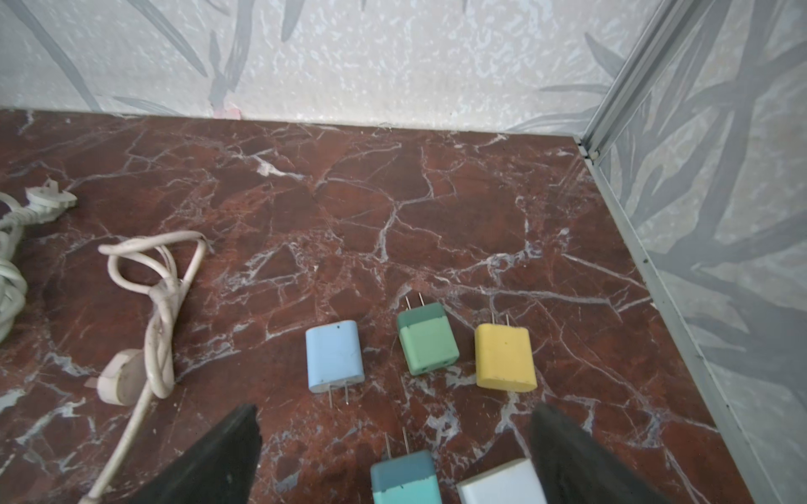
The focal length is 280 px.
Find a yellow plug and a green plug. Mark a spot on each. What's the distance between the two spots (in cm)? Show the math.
Yellow plug: at (504, 358), depth ≈ 22.2 cm
Green plug: at (427, 339), depth ≈ 23.0 cm
Gap across the image ≈ 6.0 cm
Depth gap = 23.0 - 22.2 = 0.8 cm
Total distance = √(gap across the image² + depth gap²) = √(6.0² + 0.8²) = 6.1 cm
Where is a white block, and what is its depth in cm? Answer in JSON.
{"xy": [502, 484], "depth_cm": 17.9}
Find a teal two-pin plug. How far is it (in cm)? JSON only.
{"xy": [404, 478], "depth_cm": 18.1}
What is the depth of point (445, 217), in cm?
33.6
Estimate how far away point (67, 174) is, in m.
0.360
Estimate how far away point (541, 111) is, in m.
0.441
